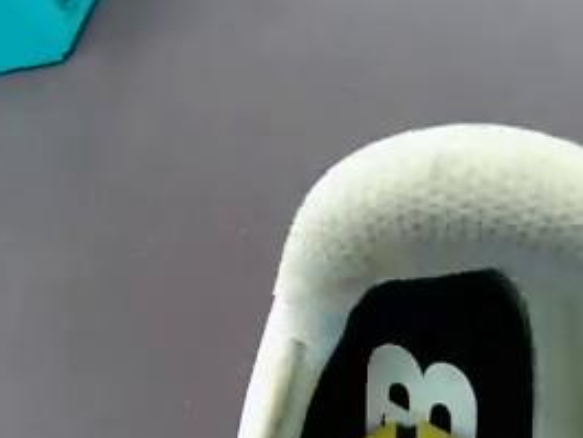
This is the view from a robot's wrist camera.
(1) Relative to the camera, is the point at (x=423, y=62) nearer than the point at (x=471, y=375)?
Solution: no
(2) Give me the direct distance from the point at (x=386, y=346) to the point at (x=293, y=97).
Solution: 0.112 m
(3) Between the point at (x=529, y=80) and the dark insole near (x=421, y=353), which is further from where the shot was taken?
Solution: the point at (x=529, y=80)
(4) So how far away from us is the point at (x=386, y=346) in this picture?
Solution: 0.102 m
